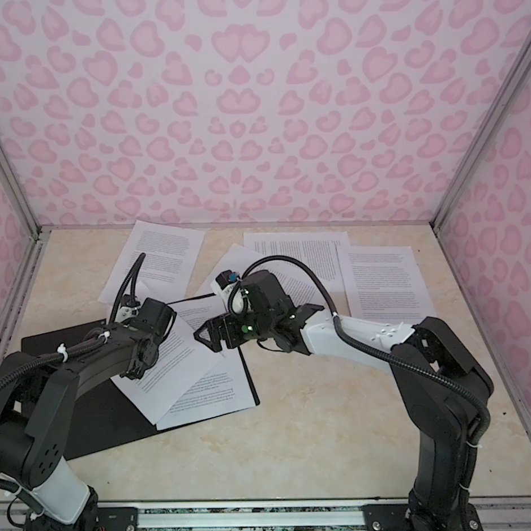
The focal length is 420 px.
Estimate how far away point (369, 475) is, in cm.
81.1
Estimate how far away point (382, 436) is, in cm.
85.8
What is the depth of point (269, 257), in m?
0.828
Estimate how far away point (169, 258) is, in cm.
116.2
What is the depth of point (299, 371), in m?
0.952
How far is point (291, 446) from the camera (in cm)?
84.7
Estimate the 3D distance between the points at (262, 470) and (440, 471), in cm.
33.8
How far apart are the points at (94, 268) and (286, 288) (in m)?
0.515
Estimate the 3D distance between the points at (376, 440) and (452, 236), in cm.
67.4
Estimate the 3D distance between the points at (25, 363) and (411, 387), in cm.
46.1
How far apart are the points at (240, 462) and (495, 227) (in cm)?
82.6
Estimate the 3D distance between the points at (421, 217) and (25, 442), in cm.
119.6
